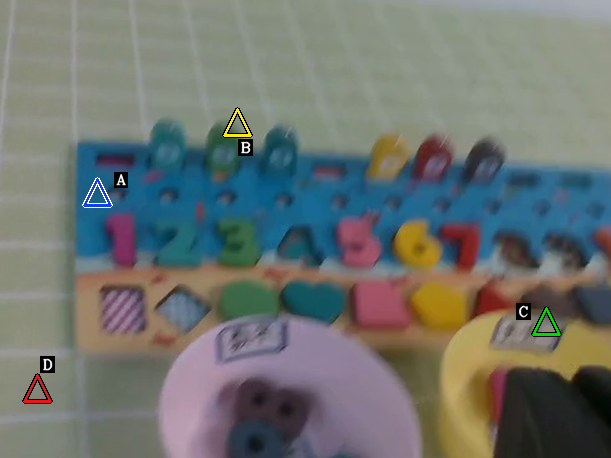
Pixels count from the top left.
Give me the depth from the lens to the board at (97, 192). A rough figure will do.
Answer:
Around 50 centimetres.
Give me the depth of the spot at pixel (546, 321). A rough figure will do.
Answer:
Around 43 centimetres.
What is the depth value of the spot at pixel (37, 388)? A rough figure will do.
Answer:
Around 39 centimetres.
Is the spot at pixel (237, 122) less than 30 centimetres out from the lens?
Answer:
No.
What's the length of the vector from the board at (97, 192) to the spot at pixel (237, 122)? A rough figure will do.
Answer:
Around 14 centimetres.
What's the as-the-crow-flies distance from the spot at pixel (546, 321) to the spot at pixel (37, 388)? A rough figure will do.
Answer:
Around 28 centimetres.
